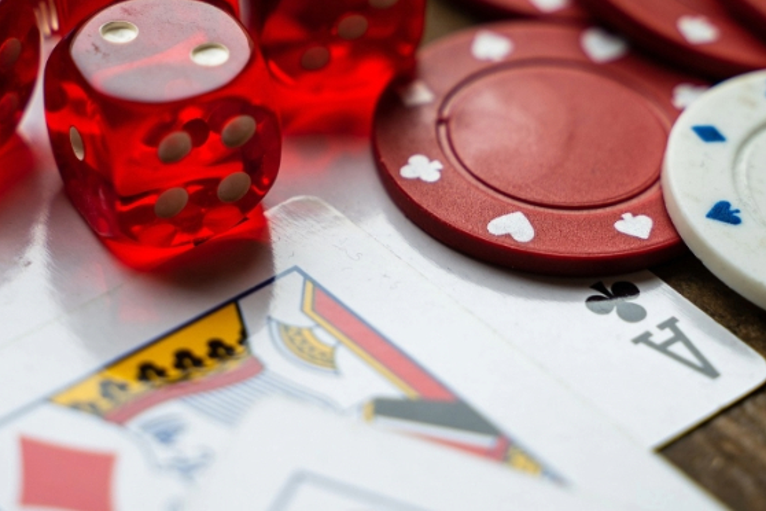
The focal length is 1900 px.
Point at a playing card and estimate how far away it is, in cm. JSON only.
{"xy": [74, 269], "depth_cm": 18.9}
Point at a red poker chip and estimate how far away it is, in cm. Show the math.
Location: (536, 147)
Opposite edges: (375, 116), (659, 172)
Size in pixels = √((659 − 375)² + (172 − 116)²) = 289 px
Physical size ≈ 3.1 cm
Distance = focal length × physical size ÷ size in pixels = 1900 × 3.1 ÷ 289 = 20.4 cm
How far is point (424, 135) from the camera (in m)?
0.202
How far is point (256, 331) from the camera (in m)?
0.184
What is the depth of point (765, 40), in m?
0.217
